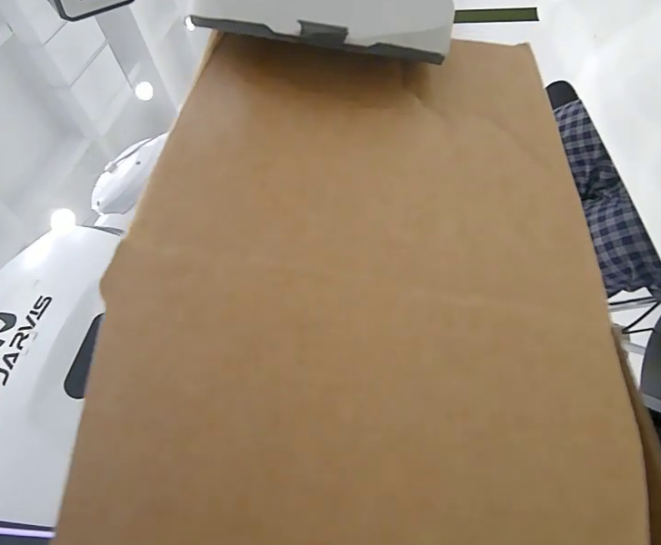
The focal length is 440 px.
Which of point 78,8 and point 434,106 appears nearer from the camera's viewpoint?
point 434,106

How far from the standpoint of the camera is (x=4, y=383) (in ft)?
1.10

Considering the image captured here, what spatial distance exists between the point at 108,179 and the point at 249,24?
0.50 m

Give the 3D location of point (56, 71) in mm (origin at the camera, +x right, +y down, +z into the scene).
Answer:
(-2678, -1917, 3916)

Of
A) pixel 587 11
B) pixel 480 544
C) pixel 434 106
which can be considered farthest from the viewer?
pixel 587 11

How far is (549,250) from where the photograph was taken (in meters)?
0.08

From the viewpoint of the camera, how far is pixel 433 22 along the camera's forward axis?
8.3 cm

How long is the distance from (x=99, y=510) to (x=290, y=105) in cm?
7.3

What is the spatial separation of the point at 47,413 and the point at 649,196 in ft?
1.59

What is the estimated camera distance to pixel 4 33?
12.095ft

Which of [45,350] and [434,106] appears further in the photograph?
[45,350]

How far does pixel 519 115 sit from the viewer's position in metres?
0.09

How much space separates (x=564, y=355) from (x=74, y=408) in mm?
378

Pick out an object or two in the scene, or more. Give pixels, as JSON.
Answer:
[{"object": "carton", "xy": [353, 308]}]

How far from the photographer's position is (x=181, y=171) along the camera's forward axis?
0.08 m

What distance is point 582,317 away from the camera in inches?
2.78

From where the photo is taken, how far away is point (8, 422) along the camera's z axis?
331 mm

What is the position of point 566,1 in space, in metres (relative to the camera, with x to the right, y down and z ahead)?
(0.257, -0.289, 0.407)
